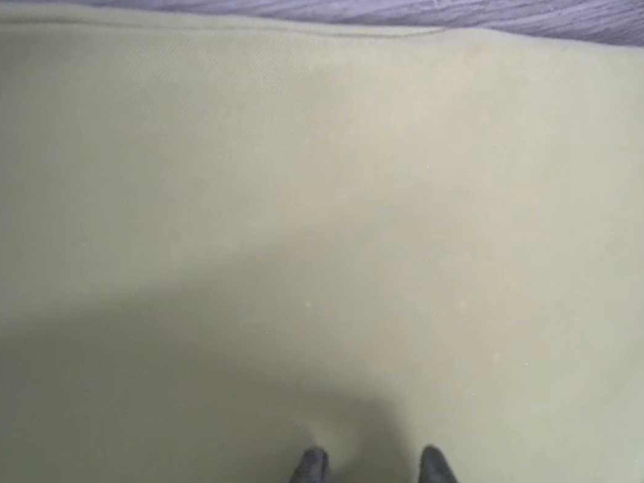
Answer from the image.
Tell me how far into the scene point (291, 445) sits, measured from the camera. 9 cm
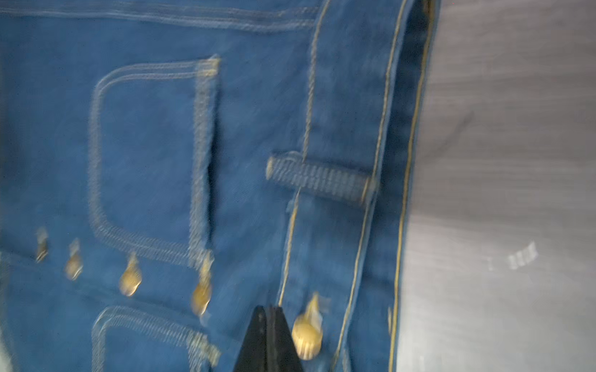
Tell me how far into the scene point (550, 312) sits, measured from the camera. 12 cm
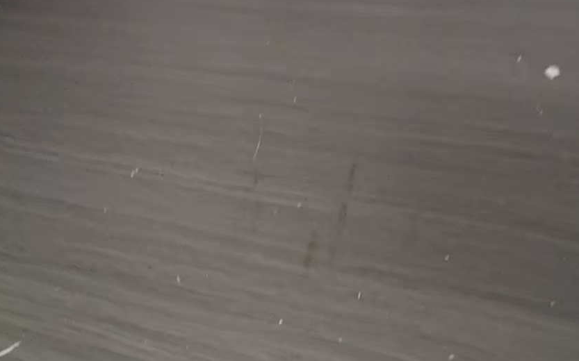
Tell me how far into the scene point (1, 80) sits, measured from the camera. 37 cm
